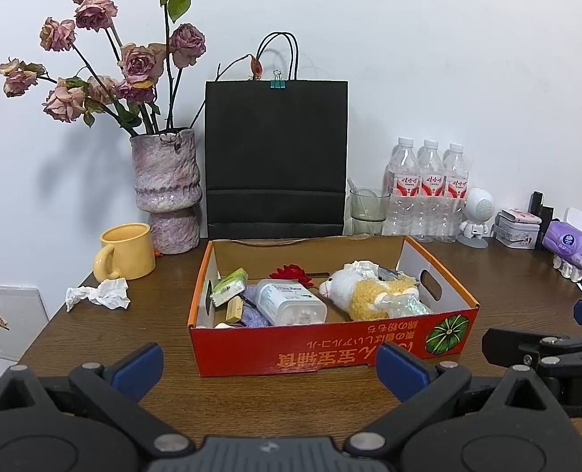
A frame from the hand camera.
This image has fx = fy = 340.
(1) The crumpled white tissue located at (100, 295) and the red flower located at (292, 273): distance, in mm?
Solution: 308
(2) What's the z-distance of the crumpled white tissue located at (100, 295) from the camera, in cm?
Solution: 46.5
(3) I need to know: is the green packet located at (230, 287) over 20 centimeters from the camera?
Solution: yep
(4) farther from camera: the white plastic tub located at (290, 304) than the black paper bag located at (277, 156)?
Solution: nope
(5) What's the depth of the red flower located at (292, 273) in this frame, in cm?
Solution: 46.6
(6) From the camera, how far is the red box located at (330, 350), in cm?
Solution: 33.7
